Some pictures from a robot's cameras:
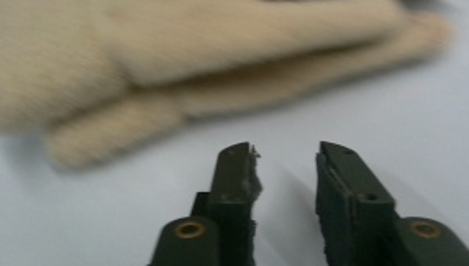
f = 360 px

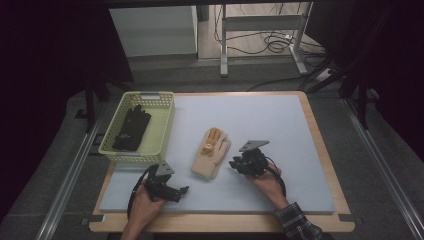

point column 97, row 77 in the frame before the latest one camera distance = 12.9 cm.
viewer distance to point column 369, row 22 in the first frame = 13.4 cm.
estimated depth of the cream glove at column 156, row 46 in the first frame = 12.4 cm.
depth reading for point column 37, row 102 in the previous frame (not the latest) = 12.6 cm.
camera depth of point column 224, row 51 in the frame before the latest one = 12.6 cm.
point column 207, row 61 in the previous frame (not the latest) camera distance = 12.7 cm.
